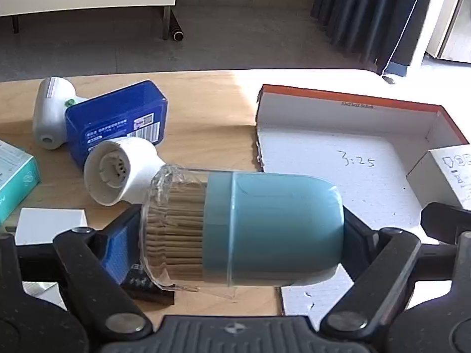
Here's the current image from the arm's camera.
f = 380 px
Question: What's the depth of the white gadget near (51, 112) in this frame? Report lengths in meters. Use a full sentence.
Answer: The distance from the camera to the white gadget near (51, 112) is 0.309 meters.

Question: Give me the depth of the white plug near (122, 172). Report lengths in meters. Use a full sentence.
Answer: From the lens, the white plug near (122, 172) is about 0.277 meters away.

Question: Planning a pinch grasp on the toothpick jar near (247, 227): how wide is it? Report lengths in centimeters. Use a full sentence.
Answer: The width across the toothpick jar near (247, 227) works out to 3.8 centimeters.

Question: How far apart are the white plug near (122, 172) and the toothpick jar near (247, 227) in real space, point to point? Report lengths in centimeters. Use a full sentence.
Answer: The straight-line distance between the white plug near (122, 172) and the toothpick jar near (247, 227) is 19.0 centimeters.

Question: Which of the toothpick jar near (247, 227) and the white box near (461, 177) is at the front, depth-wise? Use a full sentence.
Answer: The nearer to the camera, of the toothpick jar near (247, 227) and the white box near (461, 177), is the toothpick jar.

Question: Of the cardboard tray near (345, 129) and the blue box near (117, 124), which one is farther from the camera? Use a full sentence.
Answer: Looking at the blue box near (117, 124) and the cardboard tray near (345, 129), the one further back is the cardboard tray.

